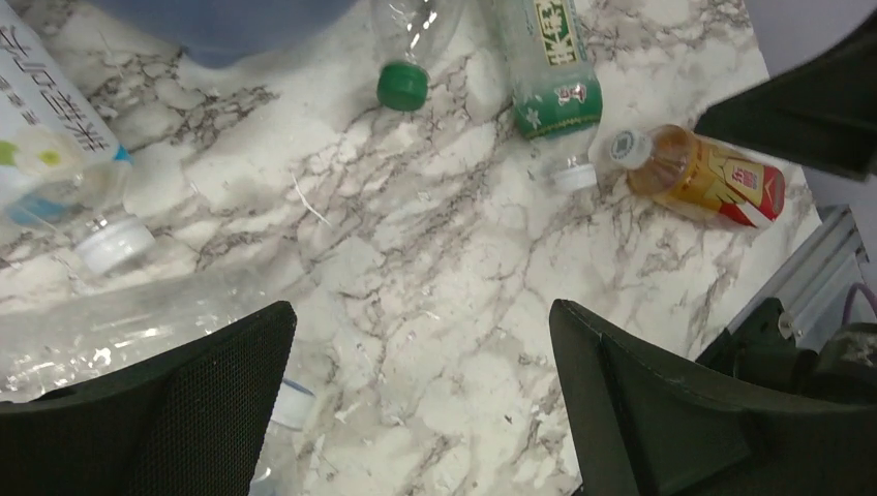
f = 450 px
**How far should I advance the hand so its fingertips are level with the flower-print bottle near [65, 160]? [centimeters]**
Roughly 7.0 cm.

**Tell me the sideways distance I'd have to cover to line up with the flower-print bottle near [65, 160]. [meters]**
Left: 0.151 m.

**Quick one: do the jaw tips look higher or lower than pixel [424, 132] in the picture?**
Lower.

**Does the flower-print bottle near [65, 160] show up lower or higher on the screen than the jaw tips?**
Higher.

